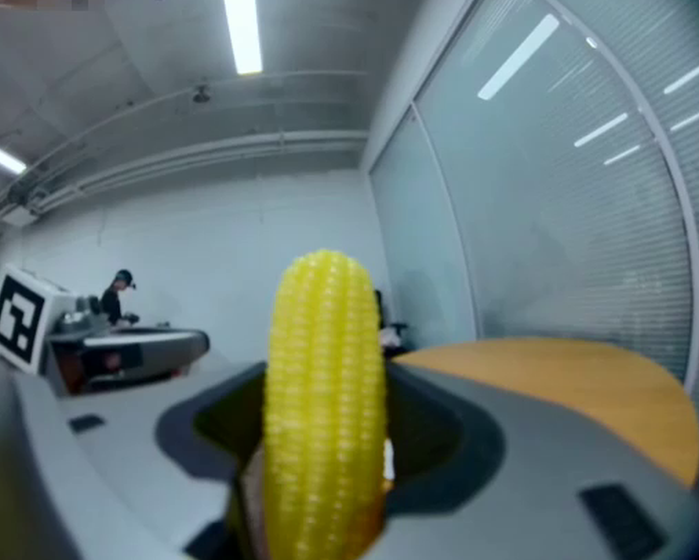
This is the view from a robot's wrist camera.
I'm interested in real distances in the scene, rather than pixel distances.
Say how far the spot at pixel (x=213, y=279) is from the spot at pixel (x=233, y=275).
0.26 m.
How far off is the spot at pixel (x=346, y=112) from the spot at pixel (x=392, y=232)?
1.78 m.
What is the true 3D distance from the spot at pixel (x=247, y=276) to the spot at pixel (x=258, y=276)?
0.13 m.
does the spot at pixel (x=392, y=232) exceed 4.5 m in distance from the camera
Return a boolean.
False
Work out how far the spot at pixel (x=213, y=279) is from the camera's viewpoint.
2.07 m.
